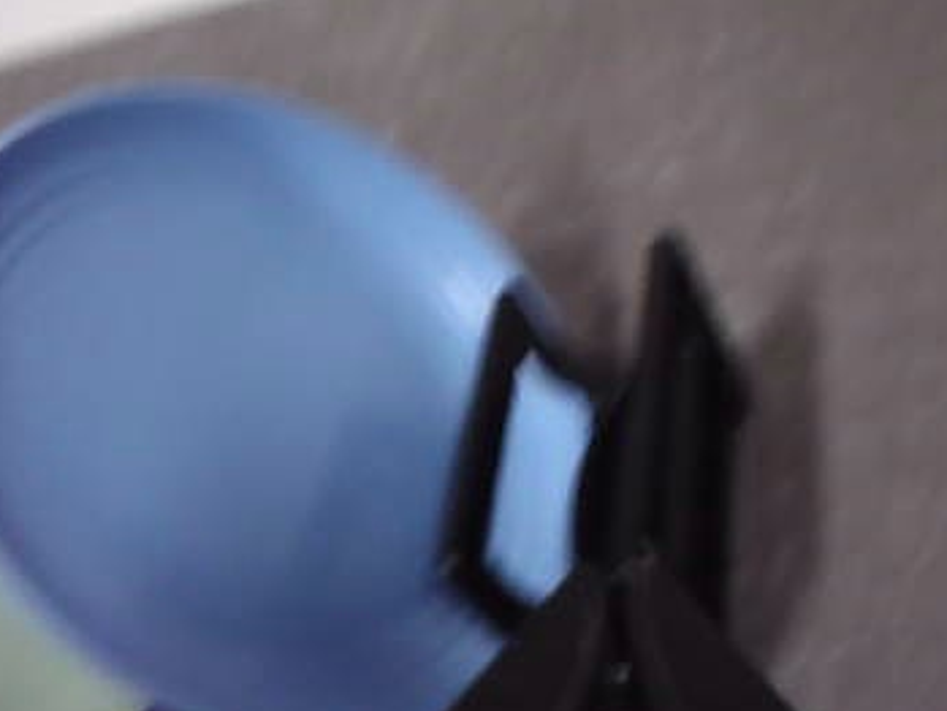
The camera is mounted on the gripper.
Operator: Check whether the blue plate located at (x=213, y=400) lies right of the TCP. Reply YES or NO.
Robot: NO.
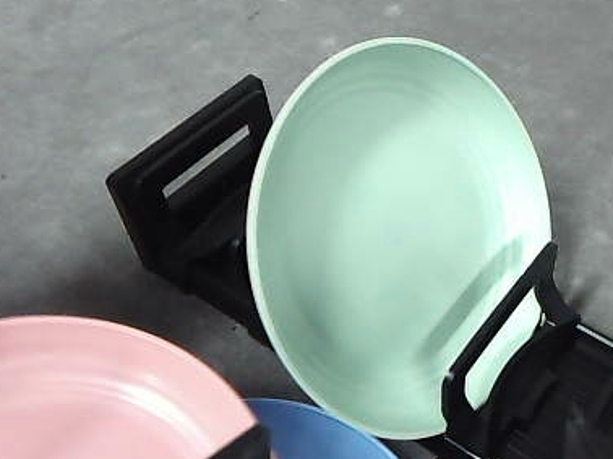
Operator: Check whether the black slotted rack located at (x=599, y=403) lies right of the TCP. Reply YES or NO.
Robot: YES.
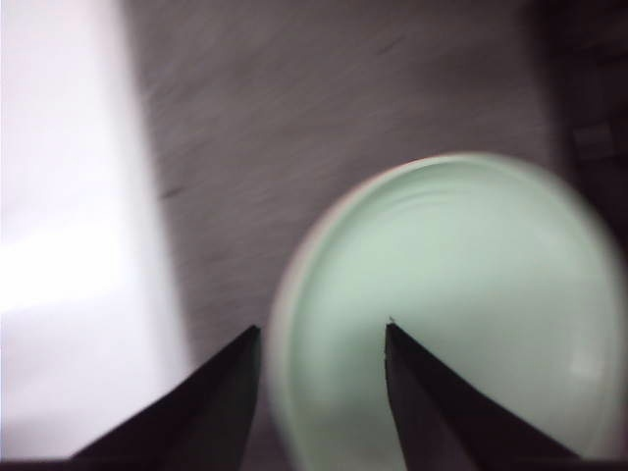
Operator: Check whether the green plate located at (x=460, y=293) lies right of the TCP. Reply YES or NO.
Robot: YES.
